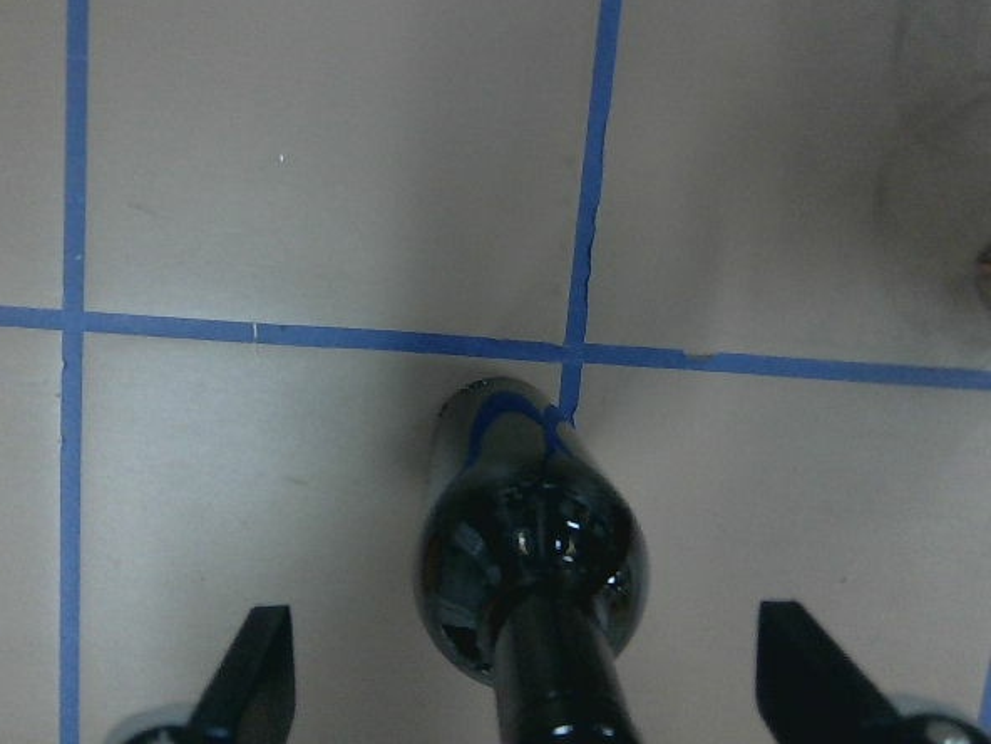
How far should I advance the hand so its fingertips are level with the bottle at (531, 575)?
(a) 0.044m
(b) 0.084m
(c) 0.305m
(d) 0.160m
a
